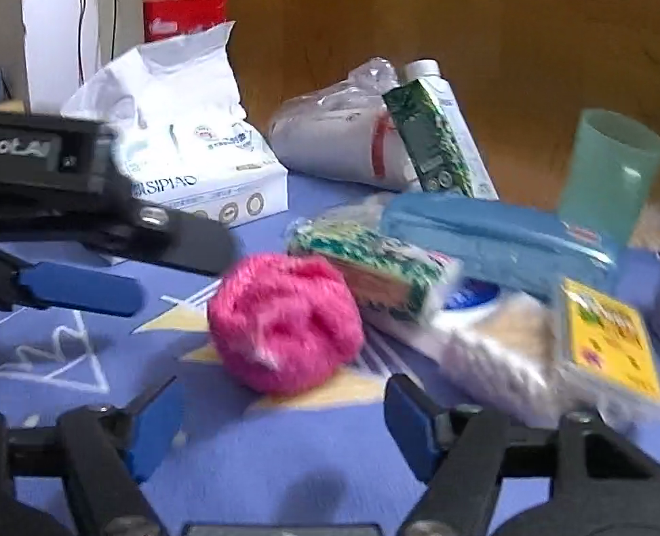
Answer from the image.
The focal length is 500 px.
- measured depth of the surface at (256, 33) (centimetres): 59
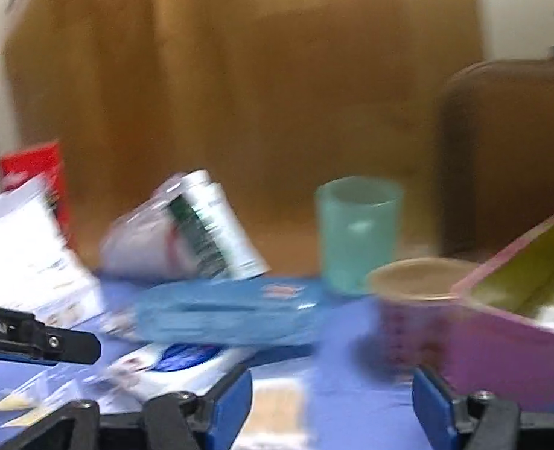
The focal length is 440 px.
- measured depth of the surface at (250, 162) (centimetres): 57
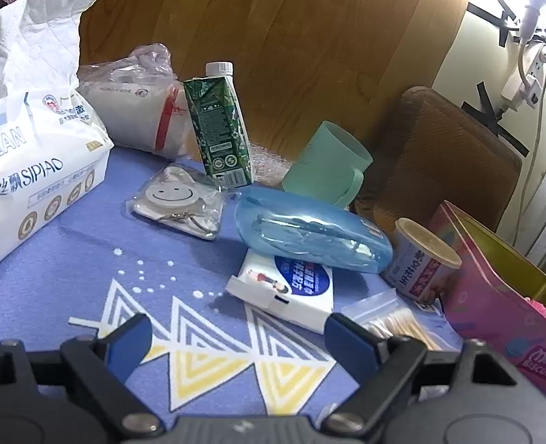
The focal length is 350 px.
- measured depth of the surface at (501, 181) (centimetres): 56
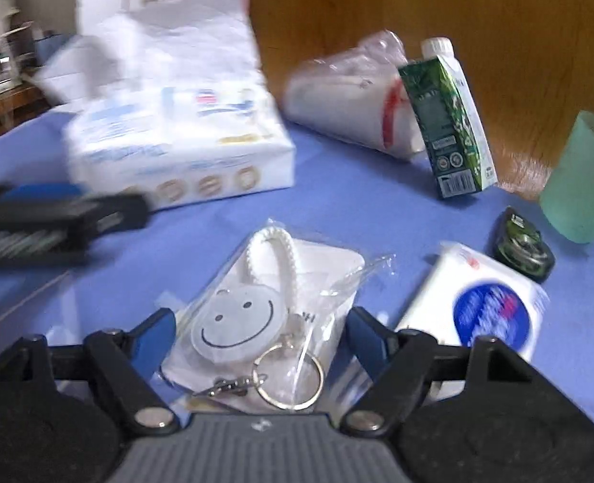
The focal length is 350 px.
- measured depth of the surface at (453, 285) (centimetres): 18
